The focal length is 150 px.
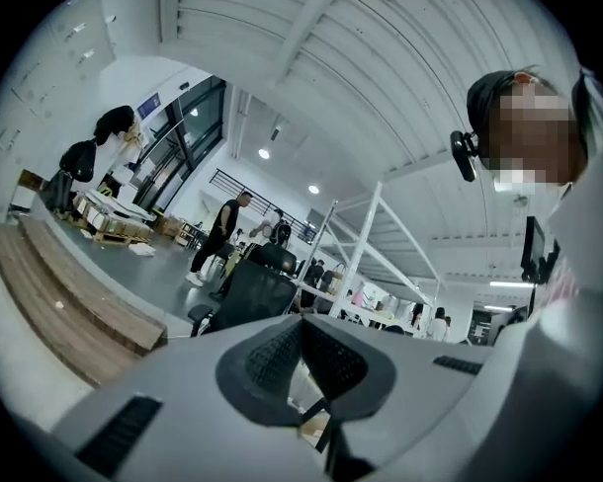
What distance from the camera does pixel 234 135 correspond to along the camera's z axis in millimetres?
5016

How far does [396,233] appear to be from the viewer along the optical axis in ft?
4.450

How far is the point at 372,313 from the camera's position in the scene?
984 millimetres

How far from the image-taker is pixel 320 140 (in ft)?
5.541

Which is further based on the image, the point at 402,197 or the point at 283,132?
the point at 283,132

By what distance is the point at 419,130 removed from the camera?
1123 millimetres

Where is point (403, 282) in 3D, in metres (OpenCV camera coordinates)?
(0.967, 0.395, 1.207)

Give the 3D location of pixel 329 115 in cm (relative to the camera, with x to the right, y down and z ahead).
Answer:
(33.6, -150.7, 144.0)

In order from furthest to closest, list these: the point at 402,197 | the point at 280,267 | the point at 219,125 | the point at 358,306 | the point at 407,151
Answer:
the point at 219,125 > the point at 402,197 > the point at 407,151 > the point at 280,267 > the point at 358,306

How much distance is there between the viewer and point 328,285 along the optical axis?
1190 millimetres

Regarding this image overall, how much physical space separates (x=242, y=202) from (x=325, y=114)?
1913 millimetres

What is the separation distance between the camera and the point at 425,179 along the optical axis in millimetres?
1596

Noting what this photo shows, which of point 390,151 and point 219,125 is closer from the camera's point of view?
point 390,151

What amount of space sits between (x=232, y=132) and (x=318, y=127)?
211.62 inches

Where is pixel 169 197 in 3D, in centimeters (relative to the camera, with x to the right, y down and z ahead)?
(-456.6, -154.8, 400.7)

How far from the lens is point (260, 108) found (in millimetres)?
3790

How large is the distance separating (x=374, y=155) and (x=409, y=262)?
1536mm

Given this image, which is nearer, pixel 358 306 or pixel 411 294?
pixel 358 306

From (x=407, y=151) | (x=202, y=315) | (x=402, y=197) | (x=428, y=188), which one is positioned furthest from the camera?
(x=402, y=197)

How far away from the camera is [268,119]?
13.571 feet

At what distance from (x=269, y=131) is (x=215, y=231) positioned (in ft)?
15.192

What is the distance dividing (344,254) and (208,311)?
3.144ft

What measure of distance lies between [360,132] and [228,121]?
16.925 ft
